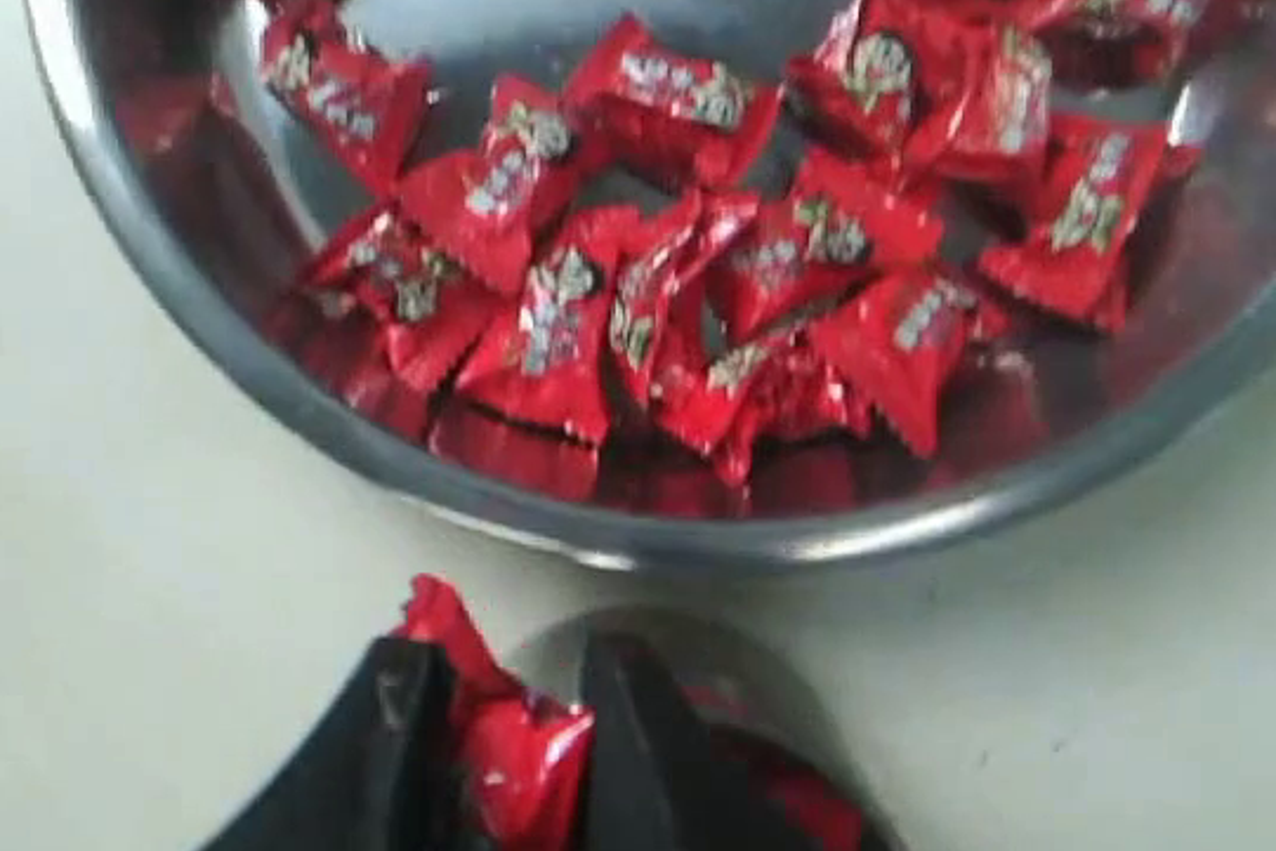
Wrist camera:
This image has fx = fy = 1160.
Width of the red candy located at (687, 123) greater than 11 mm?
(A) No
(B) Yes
(B)
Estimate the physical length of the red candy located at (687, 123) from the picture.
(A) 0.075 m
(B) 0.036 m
(B)
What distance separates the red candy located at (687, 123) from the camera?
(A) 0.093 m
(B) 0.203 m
(B)
